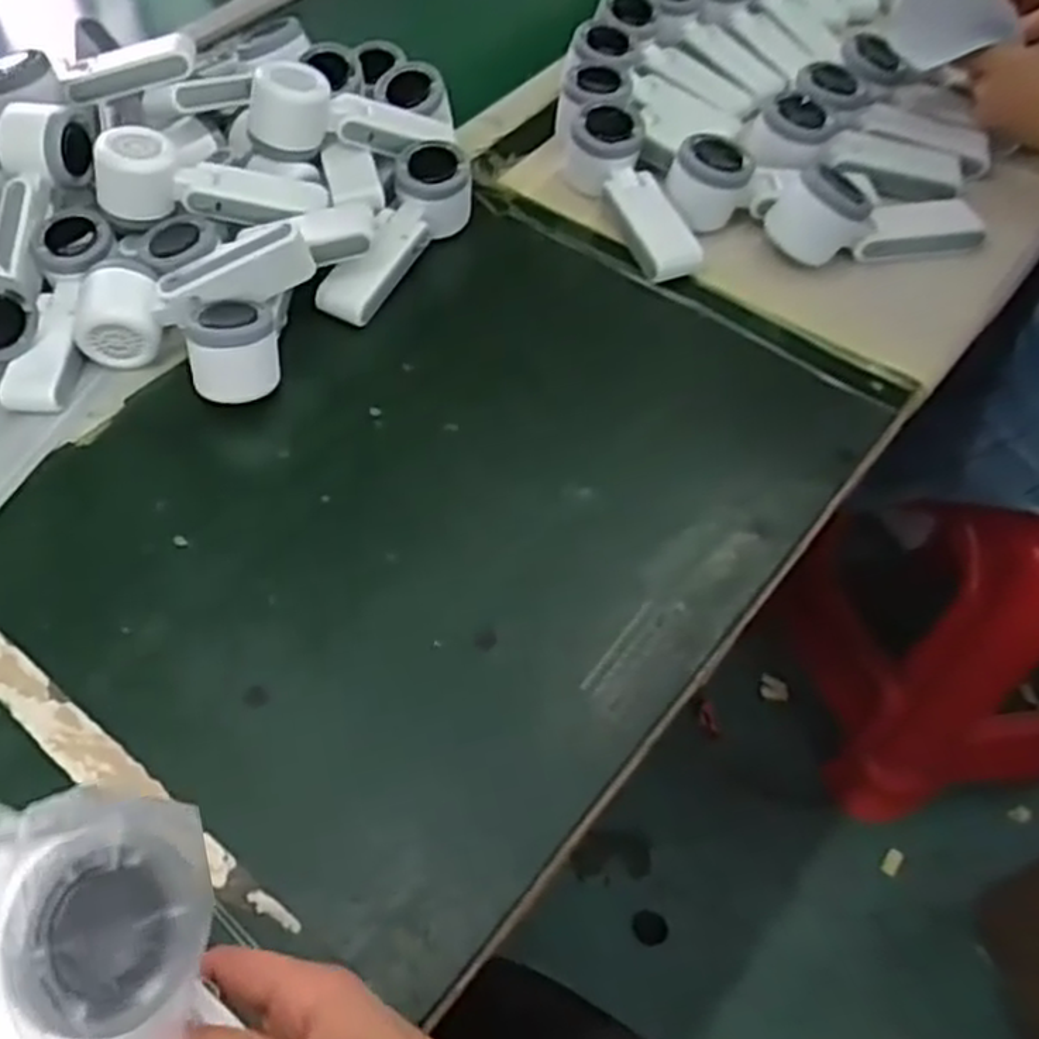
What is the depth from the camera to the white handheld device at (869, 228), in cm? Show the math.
Edges: (763, 230), (973, 210)
True size across the view ≈ 15.4 cm
Apparent size = sqrt((973 - 763)^2 + (230 - 210)^2) = 211 px
Focal length ≈ 950 px
Depth = focal length * true size / apparent size = 950 * 15.4 / 211 = 69.3 cm
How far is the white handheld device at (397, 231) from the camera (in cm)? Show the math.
Edges: (460, 147), (349, 324)
True size across the view ≈ 15.6 cm
Apparent size = sqrt((460 - 349)^2 + (324 - 147)^2) = 209 px
Depth = focal length * true size / apparent size = 950 * 15.6 / 209 = 70.9 cm
